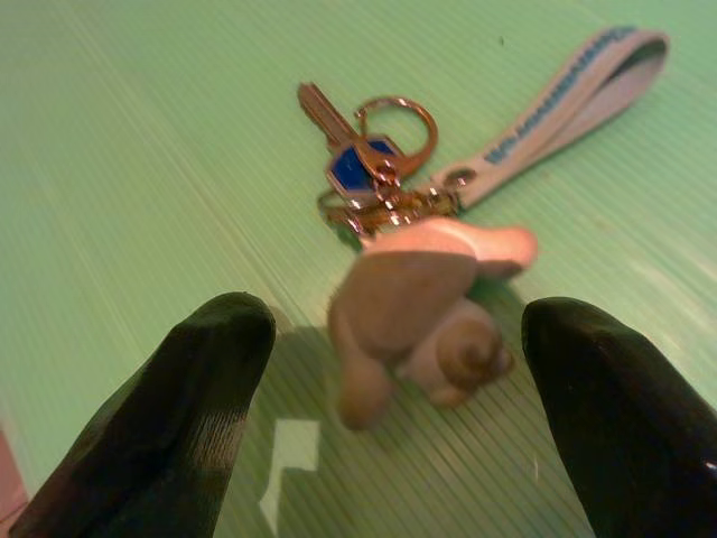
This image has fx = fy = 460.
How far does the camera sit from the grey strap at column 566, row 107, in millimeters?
The camera is 125mm from the grey strap at column 566, row 107.

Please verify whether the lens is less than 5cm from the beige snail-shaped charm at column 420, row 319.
No.

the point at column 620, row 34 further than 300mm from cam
No.

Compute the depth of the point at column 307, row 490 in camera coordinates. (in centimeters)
11.3cm.

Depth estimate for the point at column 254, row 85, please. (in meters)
The depth is 0.170m.

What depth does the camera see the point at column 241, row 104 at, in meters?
Around 0.167m.

